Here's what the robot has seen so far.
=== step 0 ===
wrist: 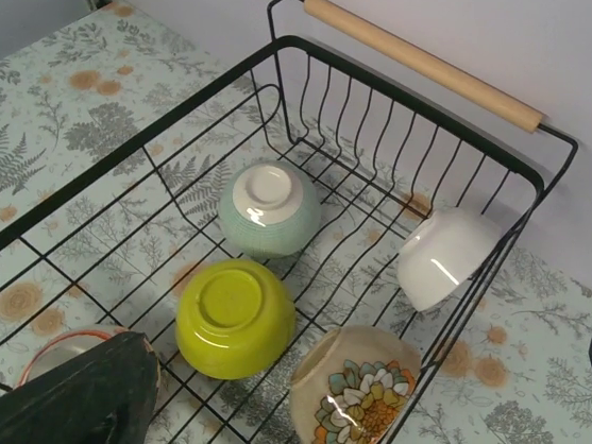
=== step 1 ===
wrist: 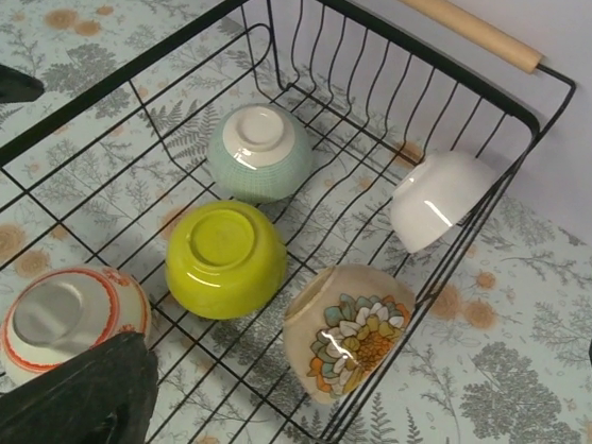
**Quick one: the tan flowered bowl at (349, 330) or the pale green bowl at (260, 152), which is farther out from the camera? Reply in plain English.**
The pale green bowl, it's more distant.

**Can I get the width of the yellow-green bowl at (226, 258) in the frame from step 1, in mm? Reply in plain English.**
102 mm wide.

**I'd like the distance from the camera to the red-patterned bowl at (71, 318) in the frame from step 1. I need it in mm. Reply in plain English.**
It's roughly 344 mm from the lens.

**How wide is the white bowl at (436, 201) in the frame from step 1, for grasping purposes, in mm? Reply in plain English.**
roughly 60 mm

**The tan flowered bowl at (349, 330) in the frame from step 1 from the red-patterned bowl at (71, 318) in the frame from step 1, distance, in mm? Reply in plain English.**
Roughly 214 mm.

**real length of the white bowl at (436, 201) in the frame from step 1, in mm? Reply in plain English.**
It comes to about 98 mm.

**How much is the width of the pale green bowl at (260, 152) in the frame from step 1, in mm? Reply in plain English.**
Just about 102 mm.

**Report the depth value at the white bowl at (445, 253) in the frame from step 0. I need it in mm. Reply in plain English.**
Roughly 391 mm.

